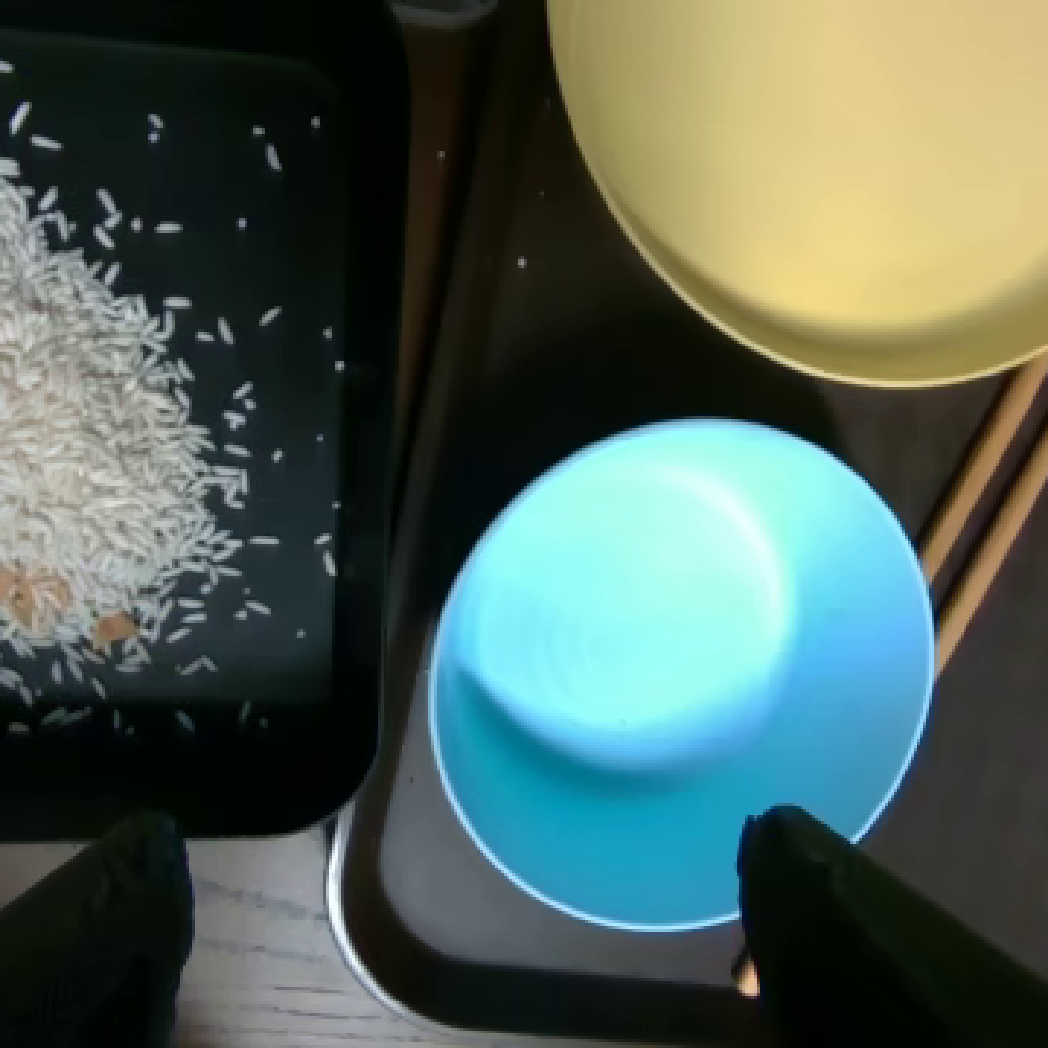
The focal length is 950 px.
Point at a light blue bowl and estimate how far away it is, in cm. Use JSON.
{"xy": [688, 638], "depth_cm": 26.0}
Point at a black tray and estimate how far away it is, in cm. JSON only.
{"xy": [234, 62], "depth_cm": 21.9}
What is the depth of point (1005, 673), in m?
0.28
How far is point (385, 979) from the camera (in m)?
0.25
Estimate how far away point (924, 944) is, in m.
0.07
